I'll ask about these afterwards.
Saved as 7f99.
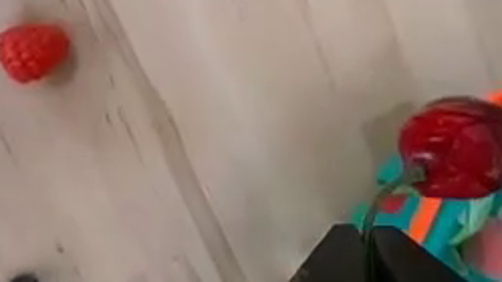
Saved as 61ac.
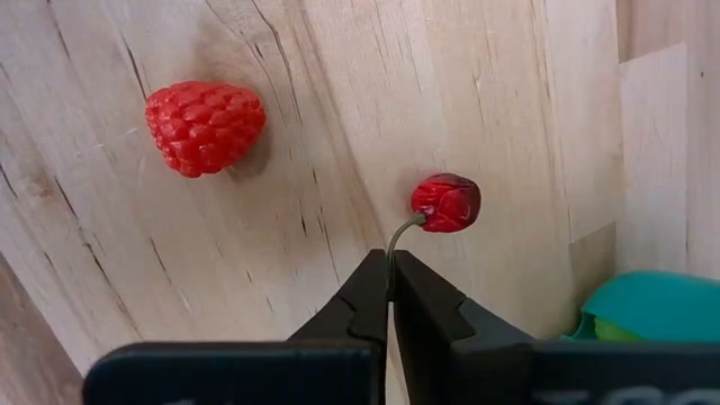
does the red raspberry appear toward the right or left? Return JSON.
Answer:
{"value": "left"}
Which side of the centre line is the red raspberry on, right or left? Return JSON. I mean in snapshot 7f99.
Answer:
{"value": "left"}
